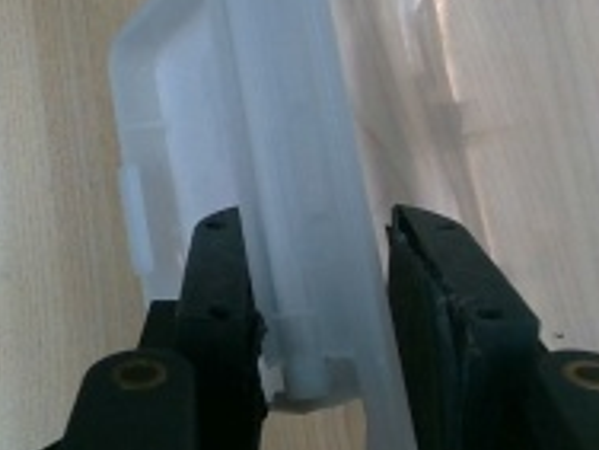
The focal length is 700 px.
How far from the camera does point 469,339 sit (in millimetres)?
70

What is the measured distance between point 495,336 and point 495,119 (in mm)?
118

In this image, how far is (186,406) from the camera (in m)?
0.062

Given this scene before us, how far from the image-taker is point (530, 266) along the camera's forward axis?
0.172 meters

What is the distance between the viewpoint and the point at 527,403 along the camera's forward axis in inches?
2.67

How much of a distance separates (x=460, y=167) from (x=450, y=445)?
0.111 metres

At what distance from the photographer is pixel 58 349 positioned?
0.566ft

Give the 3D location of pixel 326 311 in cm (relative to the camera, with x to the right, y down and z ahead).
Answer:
(0.3, 0.9, 7.2)

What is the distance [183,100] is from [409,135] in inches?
3.24

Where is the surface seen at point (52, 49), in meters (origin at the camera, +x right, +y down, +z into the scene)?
(-0.066, -0.047, 0.182)

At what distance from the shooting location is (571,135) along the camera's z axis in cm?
17.6

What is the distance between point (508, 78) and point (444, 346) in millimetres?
121

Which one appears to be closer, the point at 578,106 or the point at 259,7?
the point at 259,7

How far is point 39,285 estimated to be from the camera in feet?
0.573

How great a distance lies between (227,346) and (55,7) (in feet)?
0.478

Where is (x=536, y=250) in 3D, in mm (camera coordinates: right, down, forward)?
(58, 6, 173)

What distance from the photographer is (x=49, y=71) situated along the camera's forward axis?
18.1 centimetres

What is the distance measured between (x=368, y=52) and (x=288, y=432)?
98mm

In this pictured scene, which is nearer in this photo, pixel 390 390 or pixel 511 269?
pixel 390 390

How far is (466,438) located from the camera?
0.238 feet

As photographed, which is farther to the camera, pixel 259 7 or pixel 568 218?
pixel 568 218
